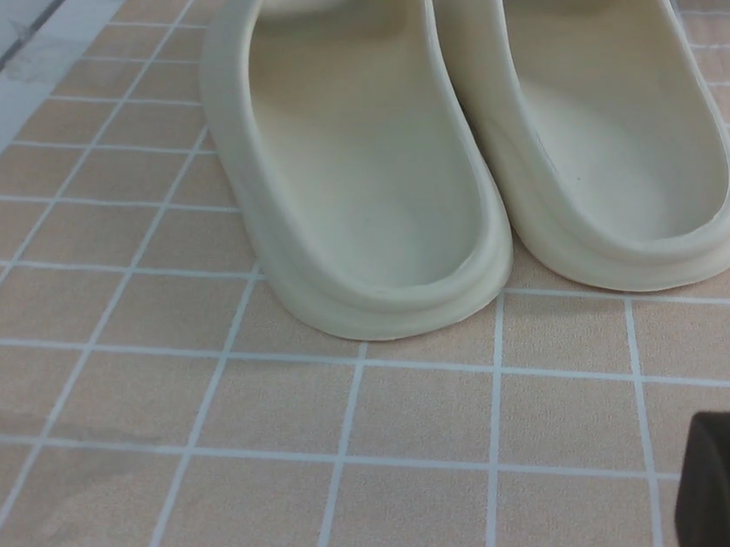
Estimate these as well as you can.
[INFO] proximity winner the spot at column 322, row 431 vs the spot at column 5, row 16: The spot at column 322, row 431
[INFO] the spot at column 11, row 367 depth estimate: 29.8 centimetres
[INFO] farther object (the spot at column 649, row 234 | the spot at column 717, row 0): The spot at column 717, row 0
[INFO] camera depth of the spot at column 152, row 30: 49.1 centimetres
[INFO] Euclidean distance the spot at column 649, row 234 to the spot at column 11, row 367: 24.3 centimetres
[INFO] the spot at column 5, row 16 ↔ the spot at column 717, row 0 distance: 44.5 centimetres
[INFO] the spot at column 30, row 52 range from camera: 48.1 centimetres
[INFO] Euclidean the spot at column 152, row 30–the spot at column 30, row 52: 6.9 centimetres
